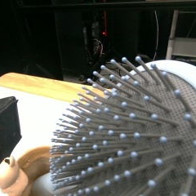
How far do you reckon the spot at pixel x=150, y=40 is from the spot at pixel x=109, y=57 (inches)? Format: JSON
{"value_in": 21.3}
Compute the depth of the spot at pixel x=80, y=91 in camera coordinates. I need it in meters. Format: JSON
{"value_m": 0.454}
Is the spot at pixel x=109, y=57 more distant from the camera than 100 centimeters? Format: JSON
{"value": true}
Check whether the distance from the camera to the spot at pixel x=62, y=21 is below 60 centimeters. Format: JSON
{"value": false}
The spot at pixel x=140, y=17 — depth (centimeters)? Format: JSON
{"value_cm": 142.3}
